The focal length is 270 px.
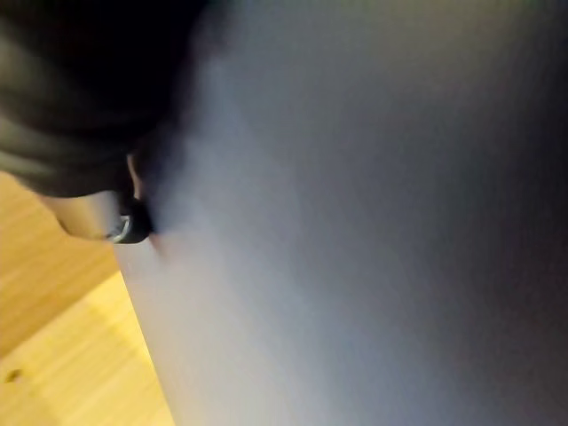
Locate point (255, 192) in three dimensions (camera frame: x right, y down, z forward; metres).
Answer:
(-0.005, -0.008, 0.069)

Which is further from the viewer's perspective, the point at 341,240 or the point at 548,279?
the point at 341,240

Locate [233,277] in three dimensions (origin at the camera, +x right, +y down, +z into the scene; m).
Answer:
(-0.014, 0.018, 0.090)

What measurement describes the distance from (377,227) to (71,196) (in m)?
0.079

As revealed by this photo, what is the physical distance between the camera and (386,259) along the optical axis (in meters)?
0.068

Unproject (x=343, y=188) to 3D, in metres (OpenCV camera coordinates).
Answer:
(0.017, -0.009, 0.069)

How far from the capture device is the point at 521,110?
44 mm

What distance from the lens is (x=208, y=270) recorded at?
10.5 centimetres

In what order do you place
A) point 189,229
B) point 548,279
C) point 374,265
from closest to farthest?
point 548,279 → point 374,265 → point 189,229

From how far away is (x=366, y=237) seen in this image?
0.070m

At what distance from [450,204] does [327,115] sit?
34mm

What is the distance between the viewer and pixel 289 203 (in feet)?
0.266

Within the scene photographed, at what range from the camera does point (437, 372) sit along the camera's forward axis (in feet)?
0.226

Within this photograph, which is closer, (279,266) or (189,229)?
(279,266)

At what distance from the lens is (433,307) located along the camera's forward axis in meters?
0.065

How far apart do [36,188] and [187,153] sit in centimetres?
5.0

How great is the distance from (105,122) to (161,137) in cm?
3.8

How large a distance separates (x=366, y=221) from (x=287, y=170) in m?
0.026

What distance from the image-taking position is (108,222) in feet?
0.284

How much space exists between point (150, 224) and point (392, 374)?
0.106 meters

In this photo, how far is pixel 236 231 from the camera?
8.1 cm

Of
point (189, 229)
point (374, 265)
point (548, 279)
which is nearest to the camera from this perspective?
point (548, 279)

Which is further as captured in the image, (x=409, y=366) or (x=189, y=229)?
(x=189, y=229)
